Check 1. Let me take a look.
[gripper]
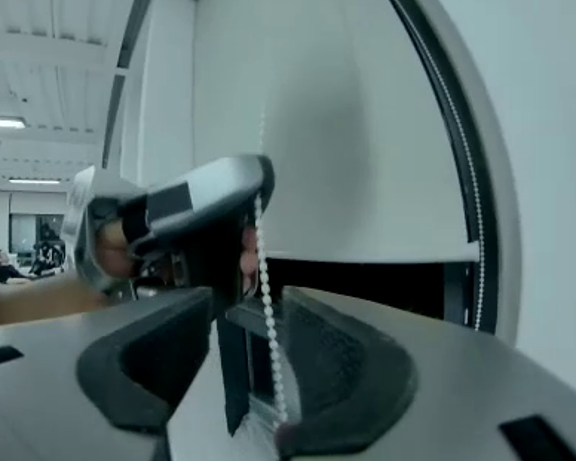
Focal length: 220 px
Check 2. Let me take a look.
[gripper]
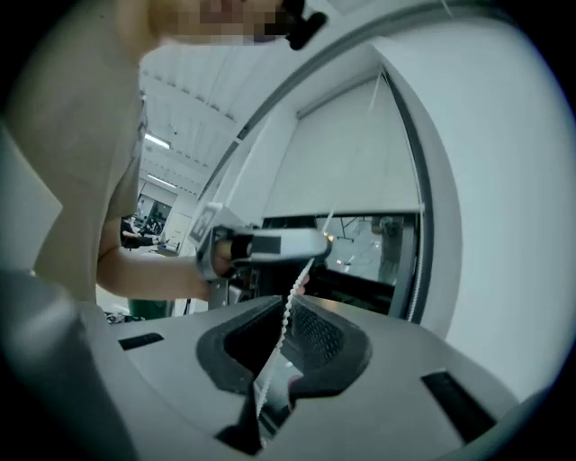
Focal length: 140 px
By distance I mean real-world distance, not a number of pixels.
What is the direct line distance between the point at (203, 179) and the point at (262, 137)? 408.7 cm.
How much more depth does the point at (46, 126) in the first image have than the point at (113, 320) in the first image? 174.2 cm.
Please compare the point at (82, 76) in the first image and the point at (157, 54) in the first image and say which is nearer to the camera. The point at (157, 54) in the first image.
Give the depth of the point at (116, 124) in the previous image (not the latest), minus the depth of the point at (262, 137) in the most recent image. 120.3 cm.
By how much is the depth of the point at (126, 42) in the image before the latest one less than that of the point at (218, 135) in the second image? 82.5 cm.
